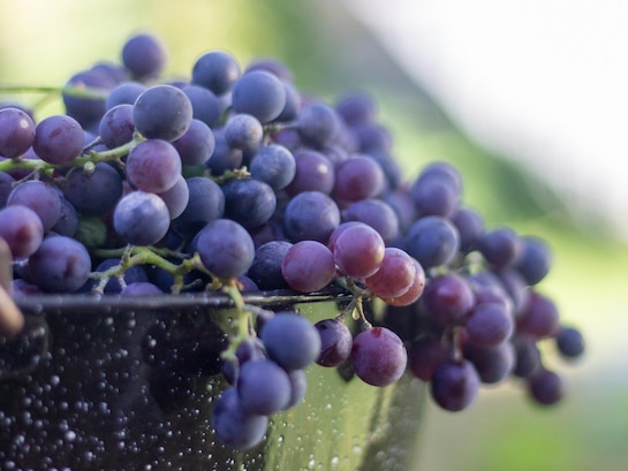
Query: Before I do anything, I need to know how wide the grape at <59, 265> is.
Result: Probably around 1.8 centimeters.
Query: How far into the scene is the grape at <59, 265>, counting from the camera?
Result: 29.2 centimeters, roughly.
